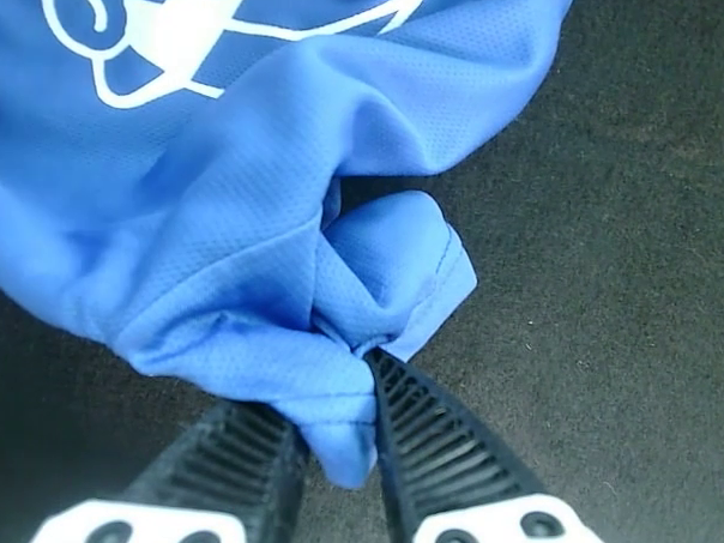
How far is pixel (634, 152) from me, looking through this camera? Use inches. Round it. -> Roughly 7 in.
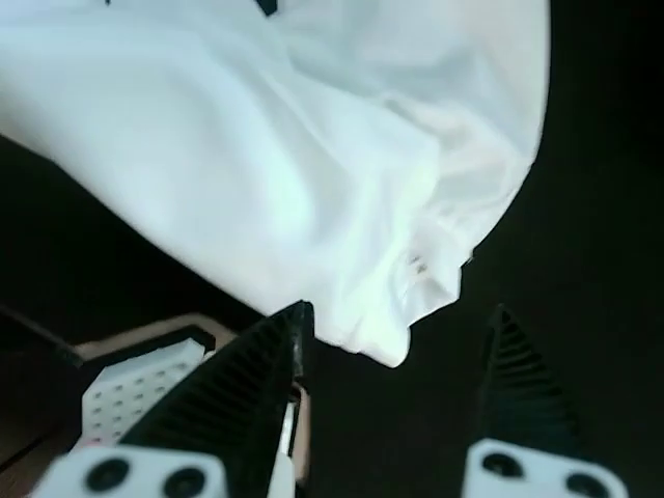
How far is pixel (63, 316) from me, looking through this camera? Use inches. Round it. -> Roughly 9 in.
